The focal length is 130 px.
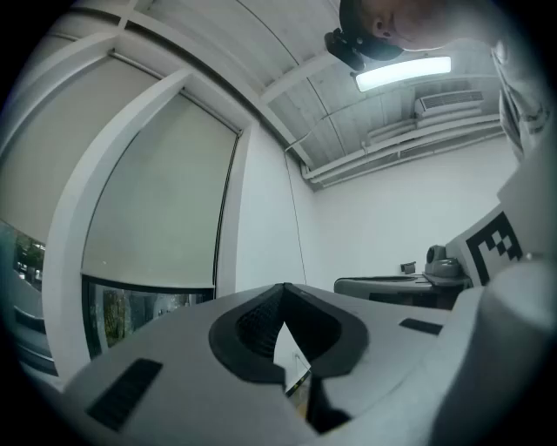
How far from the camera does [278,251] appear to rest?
1.000 metres

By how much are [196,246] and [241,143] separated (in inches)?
39.38

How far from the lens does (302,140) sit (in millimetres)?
1585

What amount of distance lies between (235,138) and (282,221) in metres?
0.962

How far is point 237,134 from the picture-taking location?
1191 mm

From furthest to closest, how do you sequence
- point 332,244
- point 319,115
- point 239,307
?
point 332,244
point 319,115
point 239,307

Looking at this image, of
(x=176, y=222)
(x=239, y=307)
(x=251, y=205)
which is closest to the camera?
(x=239, y=307)

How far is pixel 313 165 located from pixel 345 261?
1.430 meters

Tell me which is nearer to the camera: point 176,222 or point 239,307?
point 239,307

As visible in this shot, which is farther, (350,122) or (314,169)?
(314,169)

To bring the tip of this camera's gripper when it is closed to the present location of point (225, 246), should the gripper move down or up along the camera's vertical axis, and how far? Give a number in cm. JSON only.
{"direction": "down", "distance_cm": 10.0}

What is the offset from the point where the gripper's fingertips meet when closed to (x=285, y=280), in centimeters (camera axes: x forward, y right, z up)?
(86.6, 4.1, -41.0)

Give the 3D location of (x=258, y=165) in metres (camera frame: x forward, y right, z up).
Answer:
(1.063, -0.177, 0.478)

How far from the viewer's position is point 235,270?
2.199 feet

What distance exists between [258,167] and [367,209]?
1.520 meters

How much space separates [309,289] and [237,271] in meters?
0.660

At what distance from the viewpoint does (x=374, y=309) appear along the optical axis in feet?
0.184

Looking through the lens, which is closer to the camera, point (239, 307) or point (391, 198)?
point (239, 307)

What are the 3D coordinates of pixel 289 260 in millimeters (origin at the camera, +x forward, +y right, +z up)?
(1082, 82, -323)

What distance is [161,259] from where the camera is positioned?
51.8 centimetres

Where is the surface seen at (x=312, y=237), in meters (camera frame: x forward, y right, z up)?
(1.590, 0.400, -0.192)

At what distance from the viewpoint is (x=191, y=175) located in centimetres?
74.9

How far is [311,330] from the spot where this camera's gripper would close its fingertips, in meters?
0.045

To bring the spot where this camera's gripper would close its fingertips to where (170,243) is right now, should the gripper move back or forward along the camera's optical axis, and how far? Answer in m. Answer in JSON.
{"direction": "forward", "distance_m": 0.464}

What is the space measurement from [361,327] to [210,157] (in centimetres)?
116.4

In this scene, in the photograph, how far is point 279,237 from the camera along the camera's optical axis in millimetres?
1055

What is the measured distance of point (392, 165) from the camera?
1.508m
